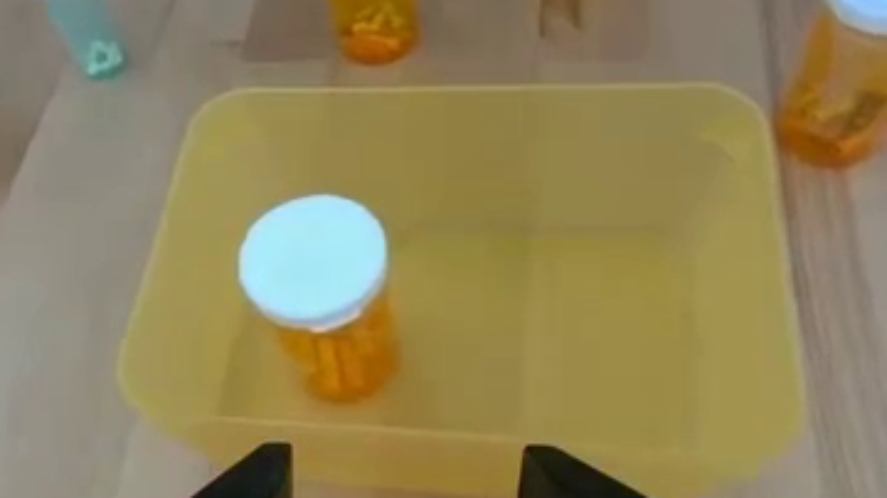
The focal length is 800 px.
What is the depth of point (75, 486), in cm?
29.4
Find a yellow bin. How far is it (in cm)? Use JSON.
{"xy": [575, 200], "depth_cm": 29.6}
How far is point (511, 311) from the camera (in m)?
0.299
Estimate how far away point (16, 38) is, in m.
0.426
